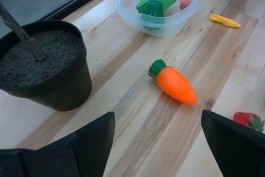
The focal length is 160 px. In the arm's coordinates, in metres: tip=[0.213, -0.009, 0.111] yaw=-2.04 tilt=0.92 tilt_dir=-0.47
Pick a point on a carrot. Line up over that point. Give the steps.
Carrot: at (175, 84)
Going straight down, the gripper lands at: (151, 155)
Offset right in the image: about 0.039 m
Offset up in the image: about 0.094 m
Image right, in the arm's axes = (cos(yaw), sin(yaw)) = (cos(-2.04), sin(-2.04)) = (-0.452, -0.892)
Image up, in the arm's axes = (-sin(yaw), cos(yaw)) = (0.892, -0.452)
Move = offset right * image right + offset up * image up = 0.039 * (-0.452, -0.892) + 0.094 * (0.892, -0.452) = (0.066, -0.077) m
Goal = tip + move = (0.213, -0.009) + (0.066, -0.077) = (0.279, -0.086) m
Distance to move = sqrt(0.066^2 + (-0.077)^2) = 0.101 m
Lined up already (within 0.02 m)? 0.101 >= 0.02, so no
